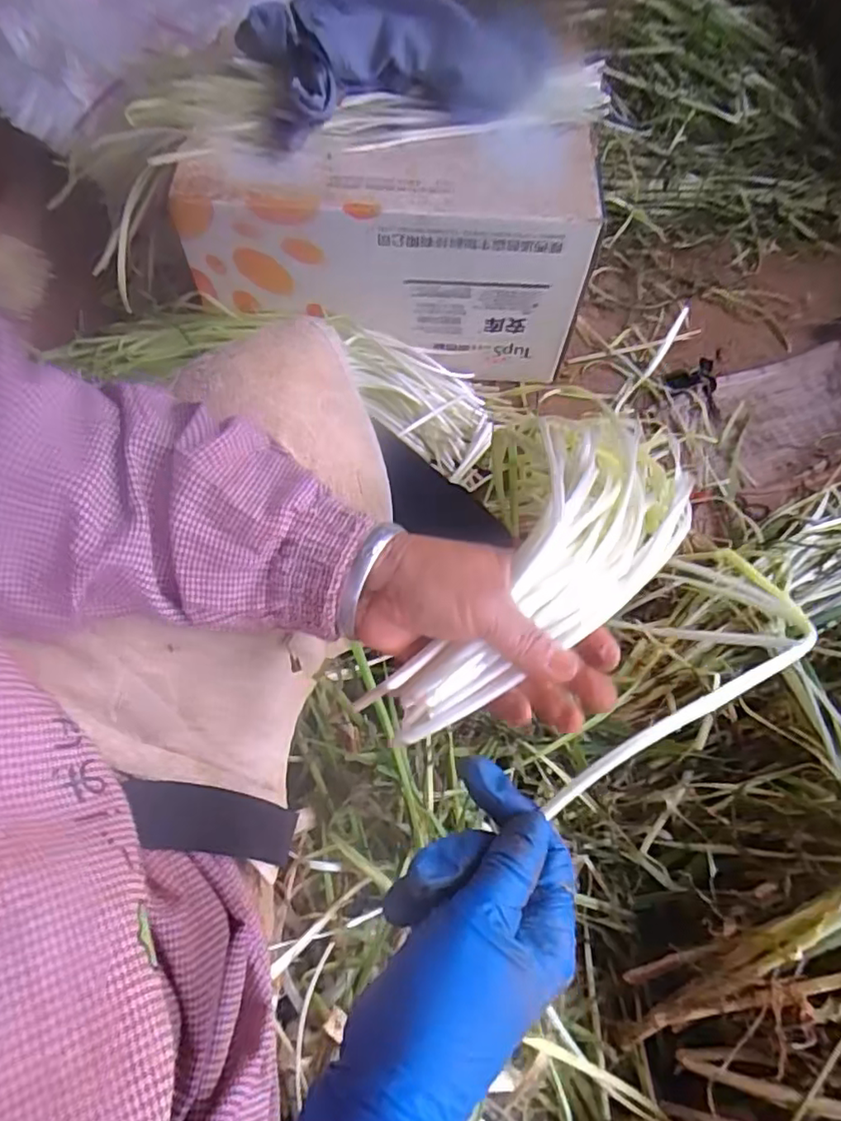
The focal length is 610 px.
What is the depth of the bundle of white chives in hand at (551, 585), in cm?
31.0
